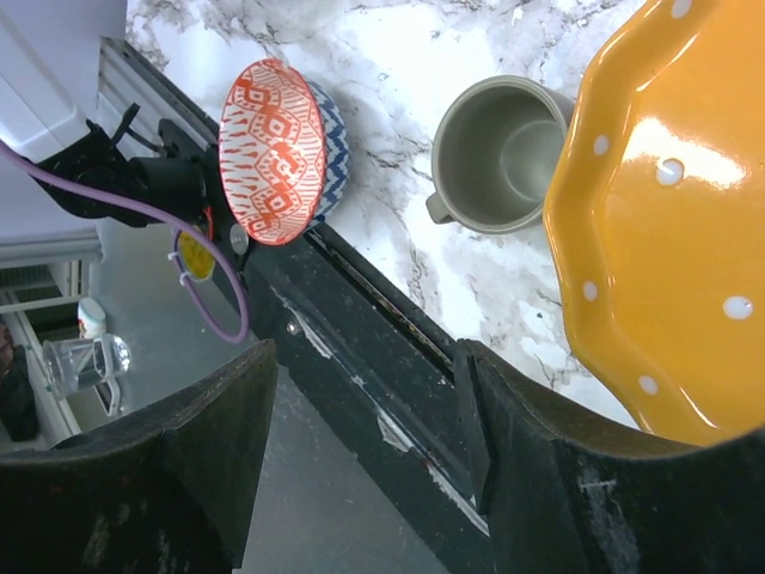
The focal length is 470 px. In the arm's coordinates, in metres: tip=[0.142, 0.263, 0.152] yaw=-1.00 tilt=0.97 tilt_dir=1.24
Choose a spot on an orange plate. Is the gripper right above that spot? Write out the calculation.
Orange plate: pixel (654, 206)
Where the gripper would land: (552, 292)
Gap right in the image ≈ 0.059 m
Gap up in the image ≈ 0.044 m
Image right, in the arm's axes = (cos(yaw), sin(yaw)) = (cos(-1.00), sin(-1.00)) = (0.540, -0.841)
Image up, in the arm's axes = (-sin(yaw), cos(yaw)) = (0.841, 0.540)
Move = gap right × image right + gap up × image up = 0.059 × (0.540, -0.841) + 0.044 × (0.841, 0.540) = (0.069, -0.026) m
New position = tip + move = (0.142, 0.263) + (0.069, -0.026) = (0.211, 0.237) m
Distance to move = √(0.069² + (-0.026)²) = 0.074 m
Lined up (within 0.02 m)? 0.074 ≥ 0.02, so no
